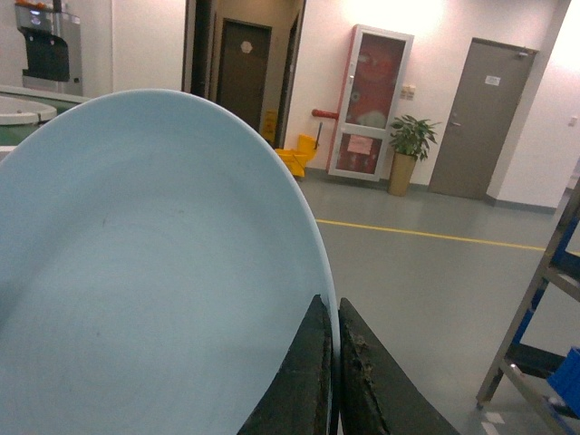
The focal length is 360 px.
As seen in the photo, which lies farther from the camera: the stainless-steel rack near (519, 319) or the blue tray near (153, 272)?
The stainless-steel rack.

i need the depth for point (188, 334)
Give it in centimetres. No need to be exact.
12 cm.

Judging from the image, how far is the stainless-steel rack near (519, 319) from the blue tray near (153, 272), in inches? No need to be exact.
59 in.

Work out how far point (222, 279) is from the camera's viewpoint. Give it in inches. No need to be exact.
5 in.

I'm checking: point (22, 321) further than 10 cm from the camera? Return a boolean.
True

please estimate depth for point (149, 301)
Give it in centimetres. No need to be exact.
13 cm.

